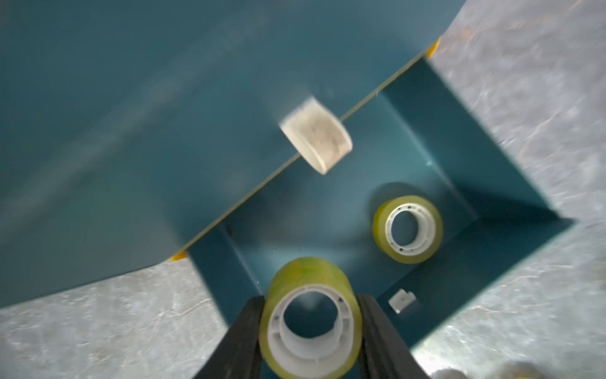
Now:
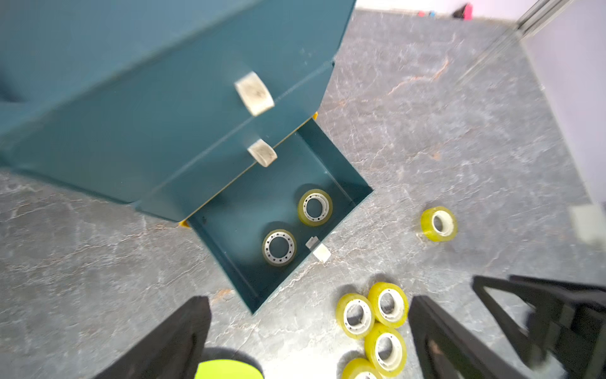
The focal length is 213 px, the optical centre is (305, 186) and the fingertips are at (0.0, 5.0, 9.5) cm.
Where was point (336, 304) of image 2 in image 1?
out of view
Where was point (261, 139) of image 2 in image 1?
[314, 99]
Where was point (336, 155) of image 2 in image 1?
[470, 133]
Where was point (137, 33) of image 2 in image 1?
out of view
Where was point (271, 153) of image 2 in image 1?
[339, 137]
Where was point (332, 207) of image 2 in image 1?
[441, 232]
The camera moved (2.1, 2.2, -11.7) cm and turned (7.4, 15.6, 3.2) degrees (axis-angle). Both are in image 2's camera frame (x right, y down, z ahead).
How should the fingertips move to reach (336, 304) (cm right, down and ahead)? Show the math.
Match in image 1: out of view, so can't triangulate
Depth ~ 27.7 cm
Right of the camera ~ 3.9 cm
Down from the camera ~ 14.3 cm
From the fingertips = (right, down, depth) - fingertips = (3.9, 14.3, 27.7) - (0.0, 5.0, 9.5) = (3.9, 9.3, 18.2) cm
Is that point where the fingertips would close? no
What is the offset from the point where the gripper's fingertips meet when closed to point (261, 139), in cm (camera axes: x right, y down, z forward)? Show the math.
Match in image 1: (314, 99)
Lens distortion: small
With the camera's turn undone = (314, 99) rotated by (-7.4, -15.6, -3.2) degrees = (252, 129)
Parallax in y = 129 - 139 = -10 px
Pixels from centre = 129 - 186 = -57 px
Depth = (focal length * move down - pixels from centre * move ahead) / parallax = (213 * 2.2 - (-57) * (-11.7)) / (-10) = (468.6 - 666.9) / (-10) = -198.3 / (-10) = 19.8 cm
Right of the camera ~ -4.1 cm
Down from the camera ~ -4.1 cm
From the fingertips = (right, down, depth) - fingertips = (-4.1, -4.1, 19.8) - (0.0, 5.0, 9.5) = (-4.1, -9.1, 10.3) cm
Is that point where the fingertips would close? no
